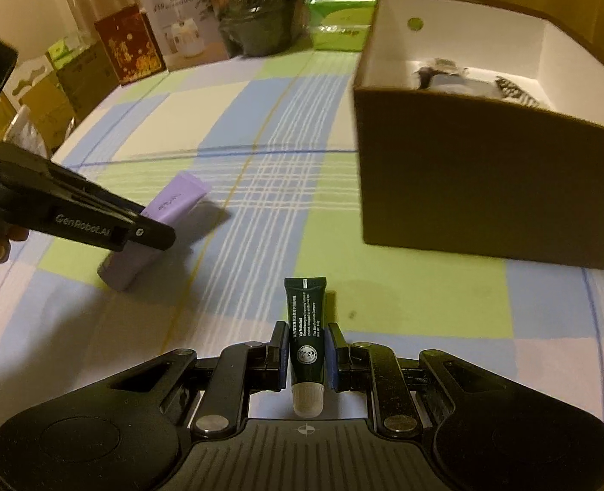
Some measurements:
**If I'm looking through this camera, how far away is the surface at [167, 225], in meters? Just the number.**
0.228

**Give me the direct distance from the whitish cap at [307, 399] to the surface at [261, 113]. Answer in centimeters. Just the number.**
32.3

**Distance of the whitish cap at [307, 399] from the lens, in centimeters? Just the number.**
12.7

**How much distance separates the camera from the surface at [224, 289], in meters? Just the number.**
0.218

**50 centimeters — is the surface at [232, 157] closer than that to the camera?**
yes

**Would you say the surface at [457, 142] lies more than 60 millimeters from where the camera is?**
yes

